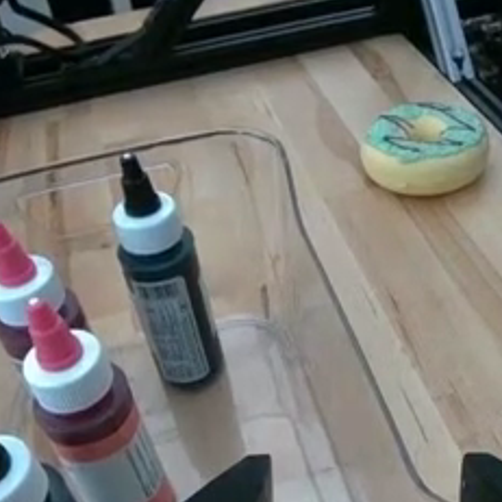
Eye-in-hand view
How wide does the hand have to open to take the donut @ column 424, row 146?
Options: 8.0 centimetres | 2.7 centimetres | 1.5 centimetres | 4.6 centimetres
8.0 centimetres
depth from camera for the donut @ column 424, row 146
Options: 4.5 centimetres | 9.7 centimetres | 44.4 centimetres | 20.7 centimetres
44.4 centimetres
